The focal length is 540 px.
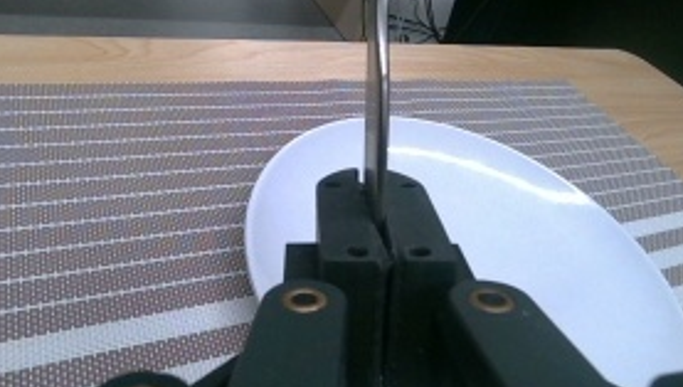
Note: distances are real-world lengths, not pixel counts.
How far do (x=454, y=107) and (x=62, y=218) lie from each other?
0.852 ft

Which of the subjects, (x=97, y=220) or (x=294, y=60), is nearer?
(x=97, y=220)

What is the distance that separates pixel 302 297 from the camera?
2.92 inches

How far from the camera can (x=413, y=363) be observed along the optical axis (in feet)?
0.27

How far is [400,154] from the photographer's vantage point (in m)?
0.29

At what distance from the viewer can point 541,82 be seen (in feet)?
1.46

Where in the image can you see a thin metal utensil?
(376, 38)

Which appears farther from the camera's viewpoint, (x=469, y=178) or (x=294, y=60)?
(x=294, y=60)

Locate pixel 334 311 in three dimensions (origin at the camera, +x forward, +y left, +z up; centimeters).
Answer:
(7.0, 0.1, -1.5)

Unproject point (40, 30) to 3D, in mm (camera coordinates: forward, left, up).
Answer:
(1320, 777, 420)

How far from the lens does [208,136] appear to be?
275 mm

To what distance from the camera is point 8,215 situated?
0.20 metres

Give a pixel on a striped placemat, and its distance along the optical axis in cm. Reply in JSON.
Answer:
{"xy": [70, 213], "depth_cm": 21.5}

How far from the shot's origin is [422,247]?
0.08m

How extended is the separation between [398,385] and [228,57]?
292 mm

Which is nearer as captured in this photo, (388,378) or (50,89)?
(388,378)

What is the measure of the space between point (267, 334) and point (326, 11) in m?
1.90

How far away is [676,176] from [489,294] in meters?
0.38

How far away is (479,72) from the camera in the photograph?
0.42 metres
